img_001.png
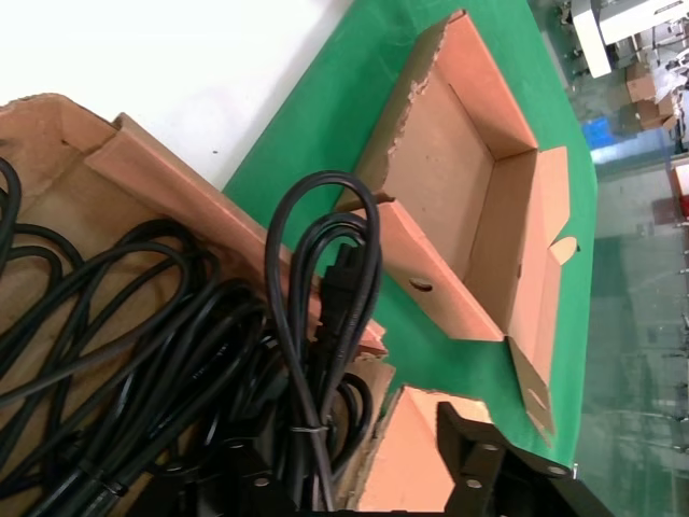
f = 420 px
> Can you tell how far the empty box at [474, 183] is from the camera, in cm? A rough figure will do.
47
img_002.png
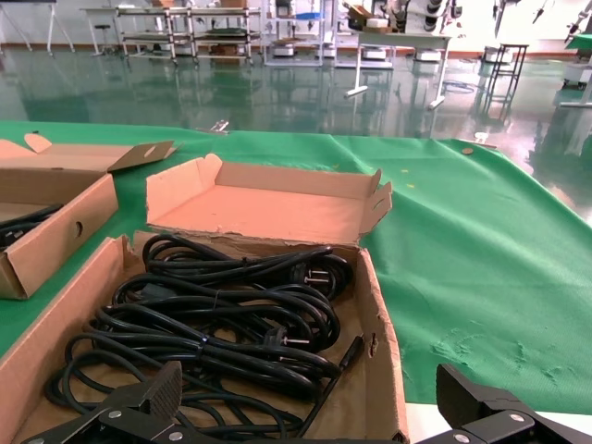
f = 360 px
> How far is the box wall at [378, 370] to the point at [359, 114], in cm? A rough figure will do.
329
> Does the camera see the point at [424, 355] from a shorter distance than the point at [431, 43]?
Yes.
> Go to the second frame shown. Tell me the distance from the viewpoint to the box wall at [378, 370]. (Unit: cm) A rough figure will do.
23
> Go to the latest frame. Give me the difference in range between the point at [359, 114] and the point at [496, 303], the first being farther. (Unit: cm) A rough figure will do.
296
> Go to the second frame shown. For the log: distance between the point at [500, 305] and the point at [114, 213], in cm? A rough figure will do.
46
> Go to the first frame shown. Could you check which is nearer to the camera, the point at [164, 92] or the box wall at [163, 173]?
box wall at [163, 173]
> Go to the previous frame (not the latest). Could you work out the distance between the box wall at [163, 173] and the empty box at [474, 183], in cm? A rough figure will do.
37
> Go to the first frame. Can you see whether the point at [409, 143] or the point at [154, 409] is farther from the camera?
point at [409, 143]
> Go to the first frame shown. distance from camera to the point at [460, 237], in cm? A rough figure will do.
43
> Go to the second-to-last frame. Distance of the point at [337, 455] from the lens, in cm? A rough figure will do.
24
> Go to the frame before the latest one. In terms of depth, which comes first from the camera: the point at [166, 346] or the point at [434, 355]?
point at [166, 346]
